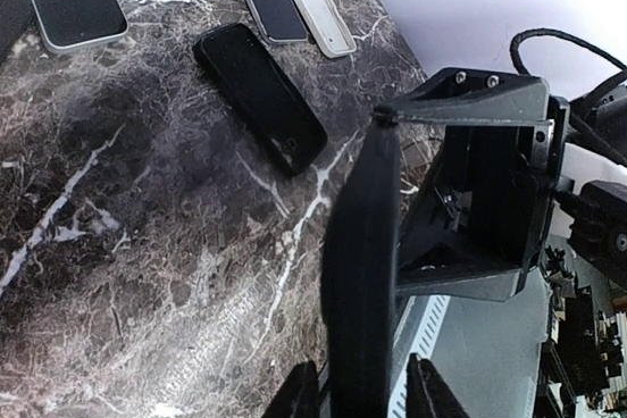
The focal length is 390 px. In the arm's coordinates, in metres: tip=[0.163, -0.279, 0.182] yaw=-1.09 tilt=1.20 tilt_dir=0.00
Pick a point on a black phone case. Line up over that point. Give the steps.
Black phone case: pixel (311, 134)
Spot straight below the gripper: (139, 365)
Offset right in the picture ≈ 0.122 m
Offset up in the picture ≈ 0.232 m
Picture right, in the arm's axes = (cos(yaw), sin(yaw)) = (cos(-1.09), sin(-1.09)) = (0.462, -0.887)
Picture up, in the arm's axes = (-sin(yaw), cos(yaw)) = (0.887, 0.462)
Move = offset right * picture right + offset up * picture up = 0.122 * (0.462, -0.887) + 0.232 * (0.887, 0.462) = (0.262, -0.001) m
New position = tip + move = (0.163, -0.279) + (0.262, -0.001) = (0.425, -0.280) m
Distance to move = sqrt(0.262^2 + (-0.001)^2) = 0.262 m
Already lined up (within 0.02 m)? 0.262 >= 0.02, so no
